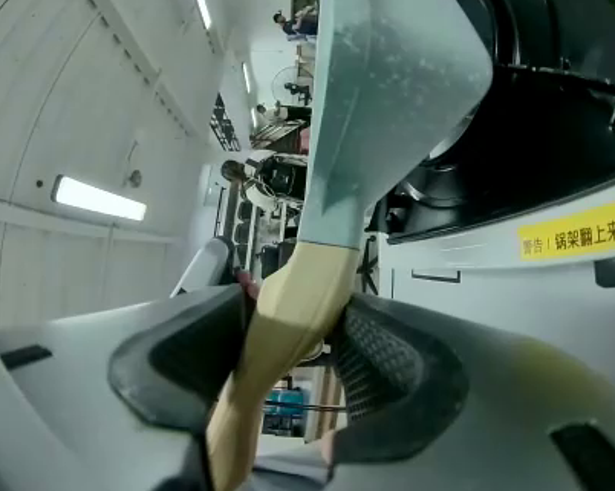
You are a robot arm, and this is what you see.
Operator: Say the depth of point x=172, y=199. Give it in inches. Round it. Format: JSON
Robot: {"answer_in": 139}
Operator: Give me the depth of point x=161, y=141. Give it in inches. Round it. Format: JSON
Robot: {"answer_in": 110}
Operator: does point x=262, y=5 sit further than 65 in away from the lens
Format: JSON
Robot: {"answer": true}
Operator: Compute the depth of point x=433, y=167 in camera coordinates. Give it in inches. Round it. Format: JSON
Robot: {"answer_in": 6}
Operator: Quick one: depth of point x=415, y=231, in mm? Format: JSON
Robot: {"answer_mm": 175}
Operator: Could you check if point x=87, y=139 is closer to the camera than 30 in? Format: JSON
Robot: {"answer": false}
